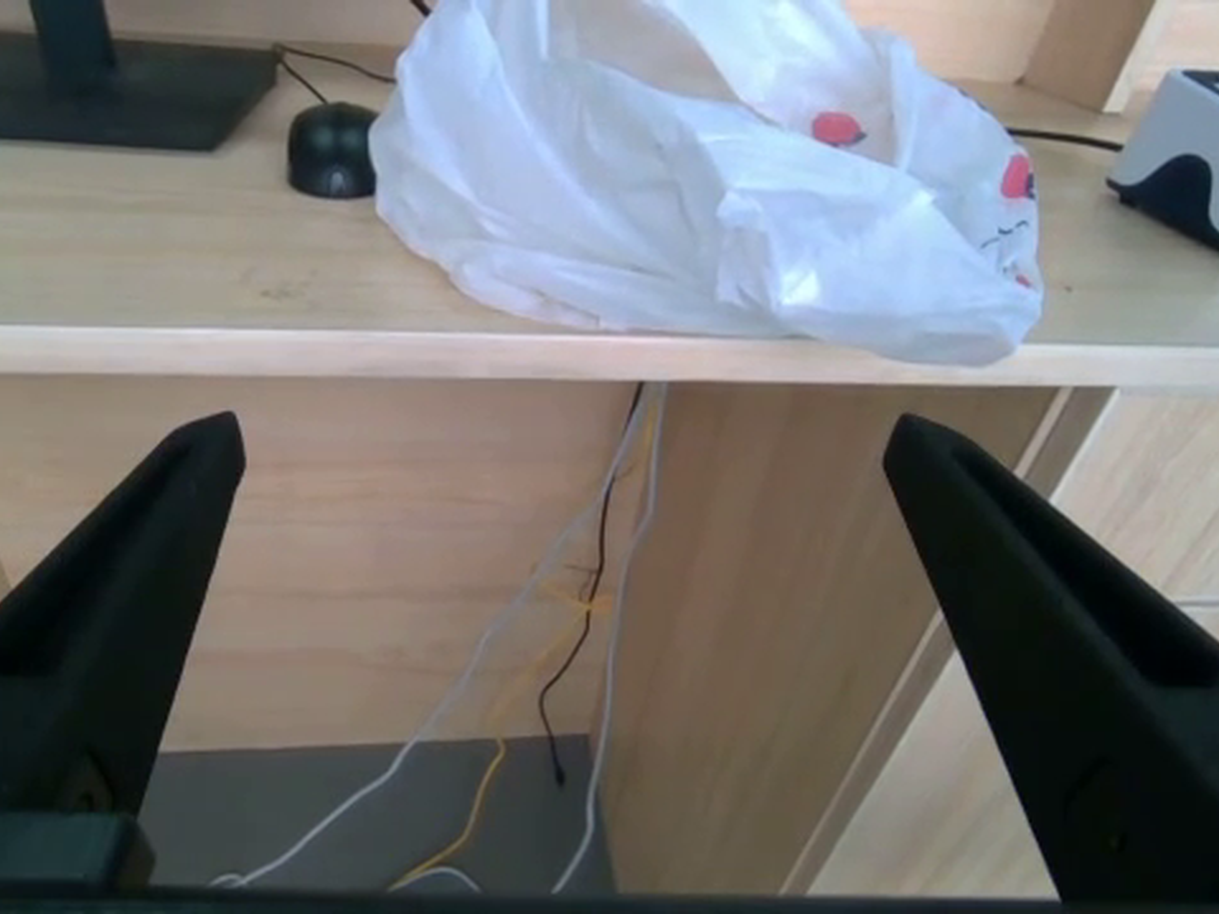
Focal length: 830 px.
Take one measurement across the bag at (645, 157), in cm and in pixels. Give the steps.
Physical span ≈ 28.7 cm
Endpoints: (372, 129), (1037, 198)
Span in pixels = √((1037 - 372)² + (198 - 129)²) = 669 px
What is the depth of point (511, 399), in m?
0.805
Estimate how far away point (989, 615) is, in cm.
10.3
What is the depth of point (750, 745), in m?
0.644
